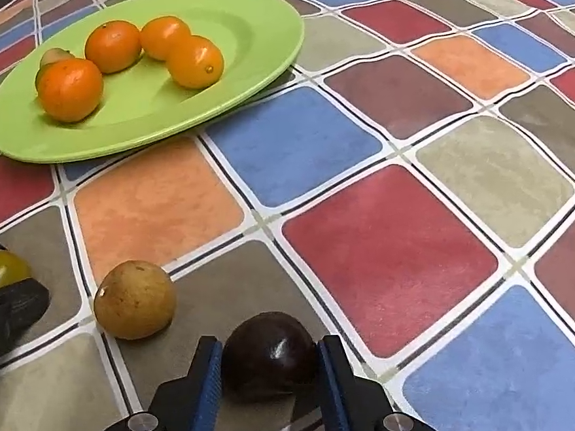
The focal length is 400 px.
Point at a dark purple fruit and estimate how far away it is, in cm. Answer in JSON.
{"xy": [271, 356], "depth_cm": 11.1}
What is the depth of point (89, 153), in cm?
16.8
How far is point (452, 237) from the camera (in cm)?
15.1
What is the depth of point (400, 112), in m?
0.20
